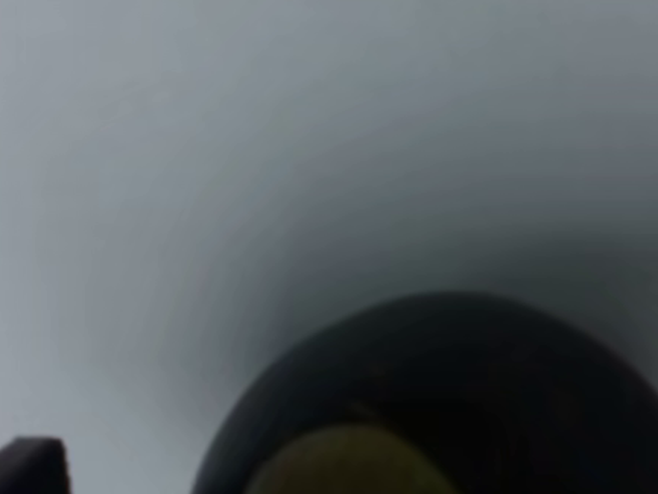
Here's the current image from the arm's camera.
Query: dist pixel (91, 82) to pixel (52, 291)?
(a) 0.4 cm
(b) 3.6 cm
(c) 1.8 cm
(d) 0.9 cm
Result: (b) 3.6 cm
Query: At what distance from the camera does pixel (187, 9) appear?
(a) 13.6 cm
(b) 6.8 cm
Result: (a) 13.6 cm
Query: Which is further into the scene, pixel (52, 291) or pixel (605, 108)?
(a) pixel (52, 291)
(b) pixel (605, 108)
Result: (a) pixel (52, 291)
